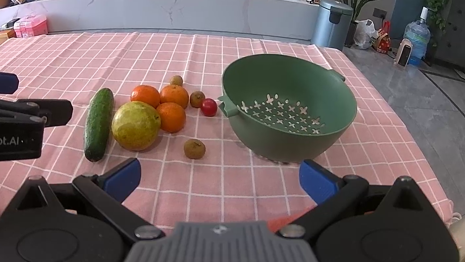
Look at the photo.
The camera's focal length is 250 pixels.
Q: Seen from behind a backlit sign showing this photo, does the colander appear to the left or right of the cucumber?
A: left
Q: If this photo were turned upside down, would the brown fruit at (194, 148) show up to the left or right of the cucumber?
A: left
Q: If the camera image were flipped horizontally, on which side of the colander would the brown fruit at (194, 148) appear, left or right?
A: right
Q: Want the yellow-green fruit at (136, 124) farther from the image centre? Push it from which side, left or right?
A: right
